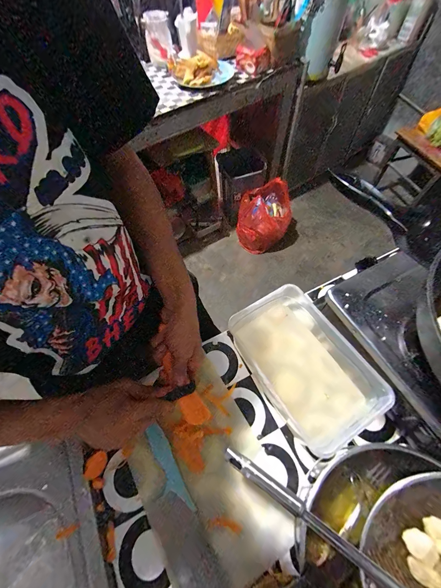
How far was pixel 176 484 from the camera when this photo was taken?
1.258 ft

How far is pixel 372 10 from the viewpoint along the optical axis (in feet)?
4.02

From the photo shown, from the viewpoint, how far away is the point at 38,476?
1.285 feet

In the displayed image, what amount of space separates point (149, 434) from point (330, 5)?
1445 mm

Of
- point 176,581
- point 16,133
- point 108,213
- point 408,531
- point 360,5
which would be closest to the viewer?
point 16,133

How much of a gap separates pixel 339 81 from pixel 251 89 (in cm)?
59.3

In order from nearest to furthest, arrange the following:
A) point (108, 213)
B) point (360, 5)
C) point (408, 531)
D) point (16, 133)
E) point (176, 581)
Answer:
point (16, 133) → point (108, 213) → point (408, 531) → point (176, 581) → point (360, 5)

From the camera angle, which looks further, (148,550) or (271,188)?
(271,188)

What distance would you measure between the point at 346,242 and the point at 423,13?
1.10 meters

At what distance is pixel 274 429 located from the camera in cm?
42.1

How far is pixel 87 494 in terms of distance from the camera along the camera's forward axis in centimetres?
37.3

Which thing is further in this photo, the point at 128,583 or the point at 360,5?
the point at 360,5

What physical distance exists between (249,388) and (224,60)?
1.29m

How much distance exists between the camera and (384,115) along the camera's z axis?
1.49 meters

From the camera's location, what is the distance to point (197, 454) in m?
0.40

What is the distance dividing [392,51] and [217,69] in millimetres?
959

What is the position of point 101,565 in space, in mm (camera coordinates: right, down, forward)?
(-162, 369, 337)

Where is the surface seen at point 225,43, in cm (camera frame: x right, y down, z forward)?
(2.1, -107.9, 106.8)

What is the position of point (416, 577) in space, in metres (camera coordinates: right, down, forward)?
(0.224, 0.325, 0.284)

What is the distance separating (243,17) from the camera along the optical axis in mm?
989

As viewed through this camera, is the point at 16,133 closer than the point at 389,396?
Yes

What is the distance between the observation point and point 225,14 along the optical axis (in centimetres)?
104.6

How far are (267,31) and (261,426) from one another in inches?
51.80
